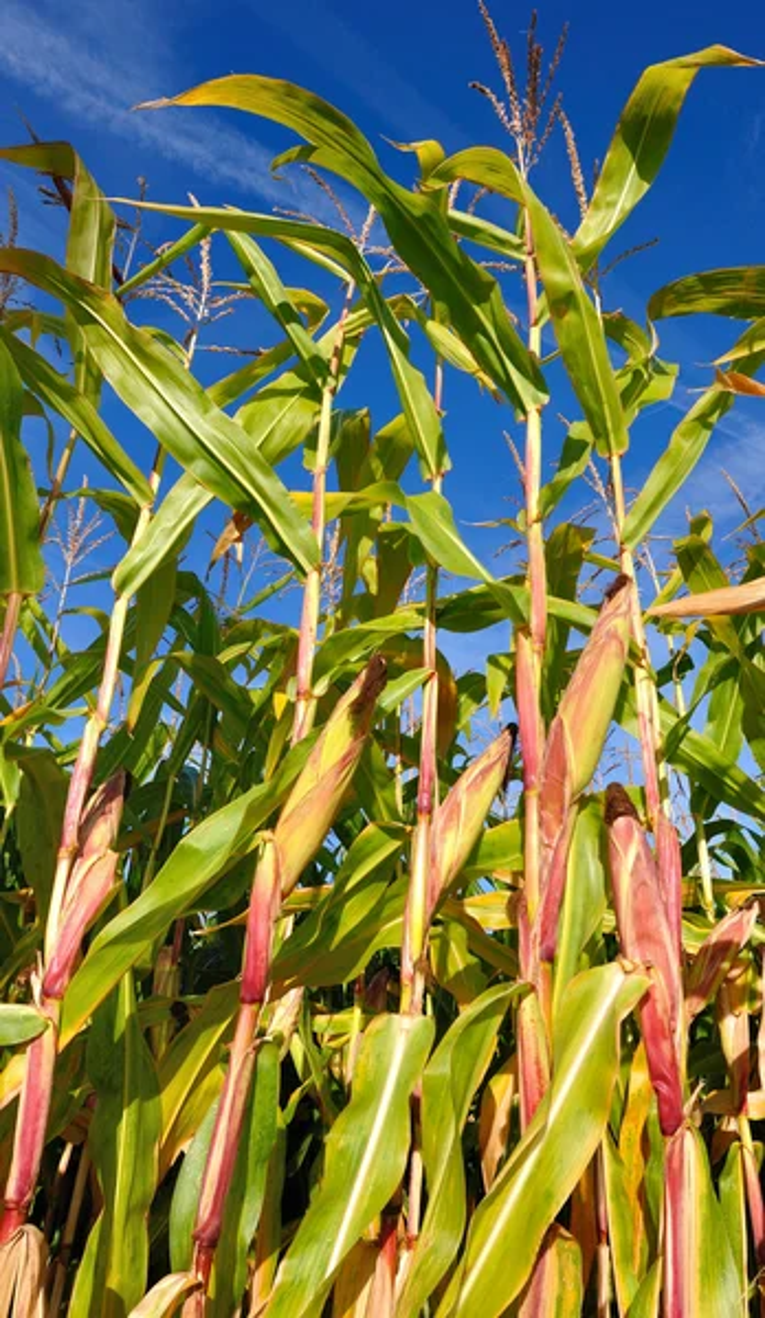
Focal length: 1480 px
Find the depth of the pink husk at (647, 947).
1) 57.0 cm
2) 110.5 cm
2)
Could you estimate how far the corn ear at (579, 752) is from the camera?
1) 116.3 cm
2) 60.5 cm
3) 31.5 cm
1)
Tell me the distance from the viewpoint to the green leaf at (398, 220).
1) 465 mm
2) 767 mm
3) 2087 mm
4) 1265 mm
4)
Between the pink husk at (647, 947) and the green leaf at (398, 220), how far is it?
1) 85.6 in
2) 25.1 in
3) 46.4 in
2)
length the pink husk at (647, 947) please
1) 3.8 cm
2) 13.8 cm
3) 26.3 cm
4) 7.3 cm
3)
